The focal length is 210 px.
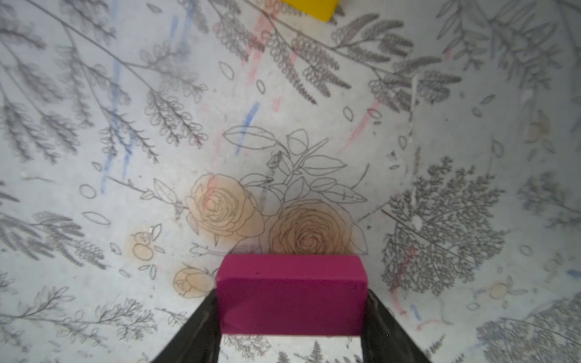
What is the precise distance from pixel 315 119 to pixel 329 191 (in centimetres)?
2.8

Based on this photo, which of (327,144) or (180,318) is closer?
(327,144)

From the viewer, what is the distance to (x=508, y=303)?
0.11 meters

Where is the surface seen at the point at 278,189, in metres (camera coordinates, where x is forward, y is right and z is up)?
(0.090, -0.005, -0.003)

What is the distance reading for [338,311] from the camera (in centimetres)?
8.7

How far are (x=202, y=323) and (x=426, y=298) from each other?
0.10 m

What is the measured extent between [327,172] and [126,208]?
86 mm

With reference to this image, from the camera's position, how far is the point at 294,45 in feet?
0.25

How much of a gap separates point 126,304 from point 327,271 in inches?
3.90

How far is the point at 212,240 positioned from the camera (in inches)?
3.76

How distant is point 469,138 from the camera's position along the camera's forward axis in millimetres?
85

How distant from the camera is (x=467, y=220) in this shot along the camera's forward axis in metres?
0.10

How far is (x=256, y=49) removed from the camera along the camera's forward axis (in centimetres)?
7.6

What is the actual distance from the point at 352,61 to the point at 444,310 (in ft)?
0.39

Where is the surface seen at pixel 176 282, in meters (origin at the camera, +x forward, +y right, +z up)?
(0.101, -0.054, -0.044)

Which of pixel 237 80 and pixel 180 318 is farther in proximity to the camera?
pixel 180 318

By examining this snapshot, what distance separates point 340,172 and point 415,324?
88mm

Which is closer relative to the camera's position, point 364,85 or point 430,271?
point 364,85

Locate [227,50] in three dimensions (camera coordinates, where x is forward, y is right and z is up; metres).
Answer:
(0.075, -0.022, 0.044)

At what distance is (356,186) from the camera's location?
9.0cm

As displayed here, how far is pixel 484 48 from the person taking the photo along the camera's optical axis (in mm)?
76
